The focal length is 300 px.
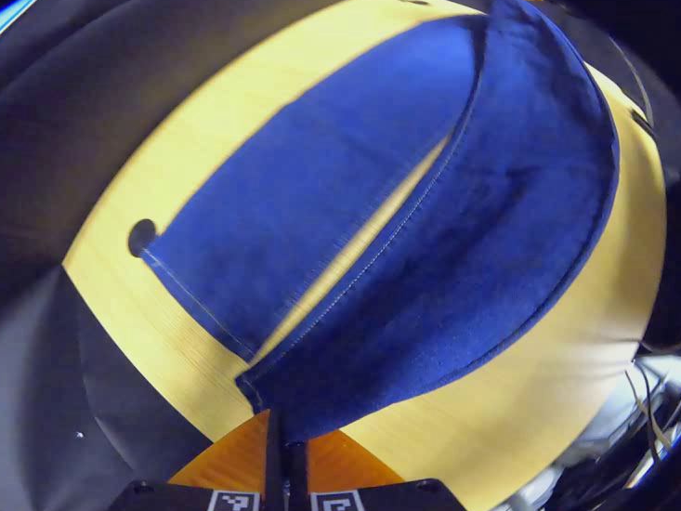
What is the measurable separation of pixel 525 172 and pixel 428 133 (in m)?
0.077

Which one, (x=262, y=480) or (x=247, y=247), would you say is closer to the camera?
(x=262, y=480)

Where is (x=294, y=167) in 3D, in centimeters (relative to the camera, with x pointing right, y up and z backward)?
(-3.1, 7.1, -20.0)

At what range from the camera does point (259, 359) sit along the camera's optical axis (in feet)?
0.590

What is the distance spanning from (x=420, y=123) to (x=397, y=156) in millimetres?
40

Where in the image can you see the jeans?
(465, 248)

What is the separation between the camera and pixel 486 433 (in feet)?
0.521

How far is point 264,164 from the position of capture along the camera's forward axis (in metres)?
0.203

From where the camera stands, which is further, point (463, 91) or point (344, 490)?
point (463, 91)

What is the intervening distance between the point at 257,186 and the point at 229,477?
194 millimetres

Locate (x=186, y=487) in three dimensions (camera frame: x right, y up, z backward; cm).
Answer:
(-3.9, -7.2, -4.9)

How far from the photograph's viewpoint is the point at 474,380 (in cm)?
16.6

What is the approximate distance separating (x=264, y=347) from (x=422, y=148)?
7.39 inches

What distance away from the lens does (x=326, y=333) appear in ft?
0.583

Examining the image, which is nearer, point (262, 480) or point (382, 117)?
point (262, 480)

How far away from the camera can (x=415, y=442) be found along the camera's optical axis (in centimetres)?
16.3

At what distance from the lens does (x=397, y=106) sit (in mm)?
199

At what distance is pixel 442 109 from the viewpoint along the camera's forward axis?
0.641 ft

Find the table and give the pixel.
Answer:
[521, 406]
